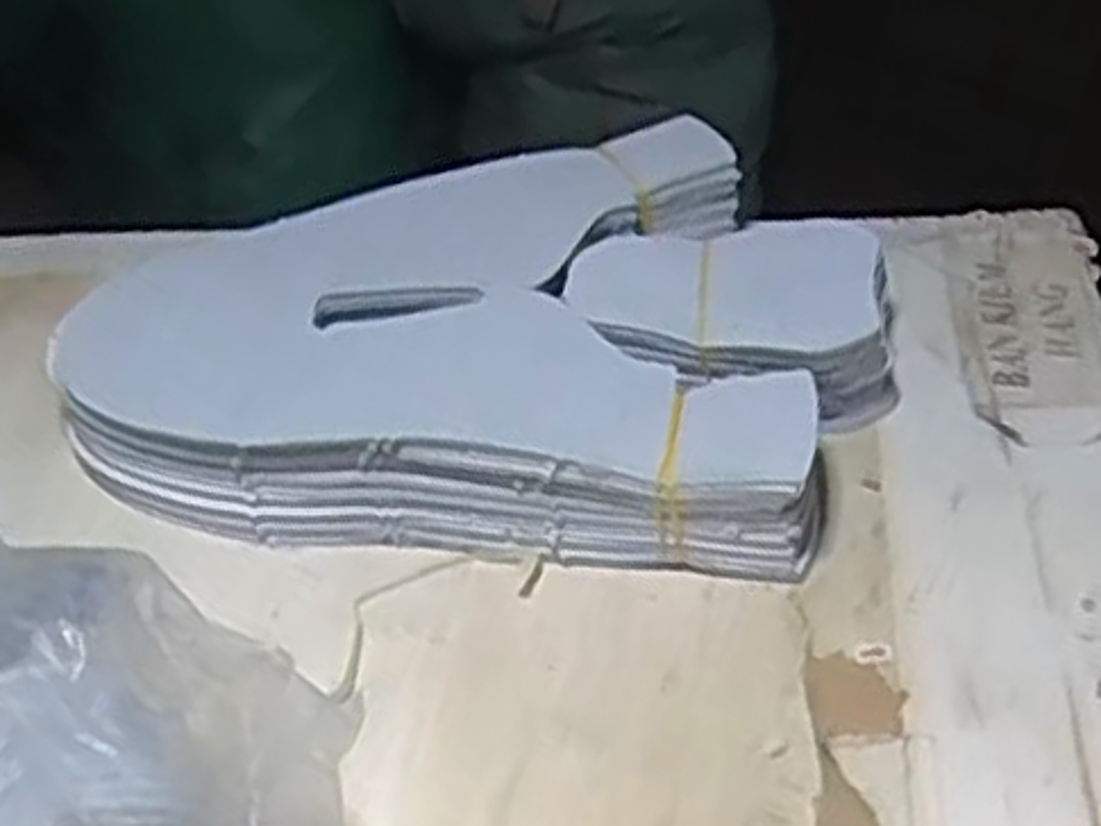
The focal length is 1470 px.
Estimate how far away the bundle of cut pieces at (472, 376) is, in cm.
55.6
